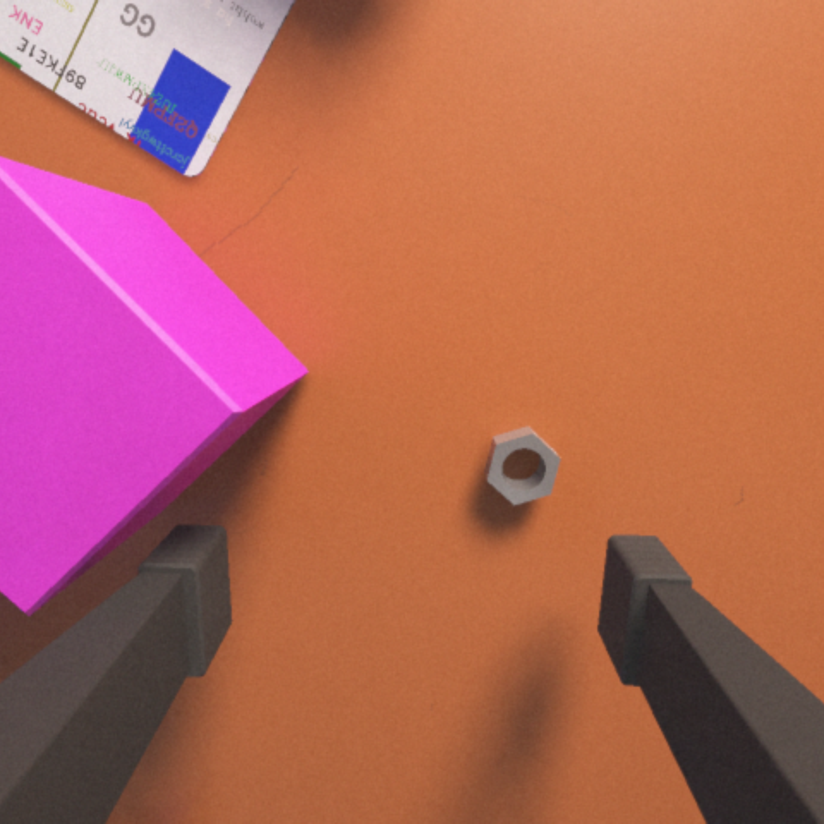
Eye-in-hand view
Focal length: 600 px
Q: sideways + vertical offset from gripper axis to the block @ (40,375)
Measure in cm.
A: left 4.8 cm and up 4.1 cm
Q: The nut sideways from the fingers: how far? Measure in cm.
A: right 2.3 cm
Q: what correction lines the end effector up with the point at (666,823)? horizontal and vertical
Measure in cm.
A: right 5.7 cm and down 7.1 cm
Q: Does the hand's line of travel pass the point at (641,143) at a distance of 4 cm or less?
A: no
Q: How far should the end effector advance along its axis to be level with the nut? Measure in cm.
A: 1.7 cm
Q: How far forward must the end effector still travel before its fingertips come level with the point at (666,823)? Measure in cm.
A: 1.5 cm
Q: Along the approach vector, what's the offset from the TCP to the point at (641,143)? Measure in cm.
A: 2.4 cm
